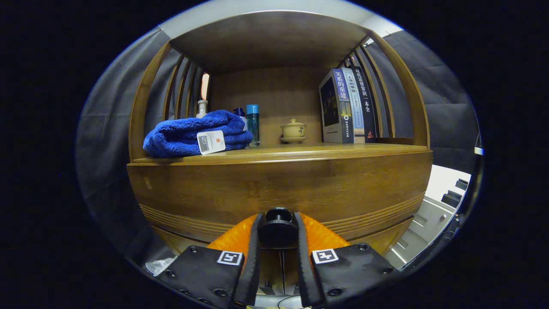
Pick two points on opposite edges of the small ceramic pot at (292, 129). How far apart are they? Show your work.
True size ≈ 7.3 cm
Opposite edges: (281, 127), (305, 127)
Size in pixels = 305 − 281 = 24 px
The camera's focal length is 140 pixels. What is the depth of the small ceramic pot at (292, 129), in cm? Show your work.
Distance = focal length × true size / size in pixels = 140 × 7.3 / 24 = 42.6 cm
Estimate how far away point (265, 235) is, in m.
0.106
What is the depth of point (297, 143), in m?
0.433
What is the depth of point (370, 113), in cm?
30.7
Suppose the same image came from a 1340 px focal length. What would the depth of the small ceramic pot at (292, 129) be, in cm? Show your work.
Distance = focal length × true size / size in pixels = 1340 × 7.3 / 24 = 407.6 cm
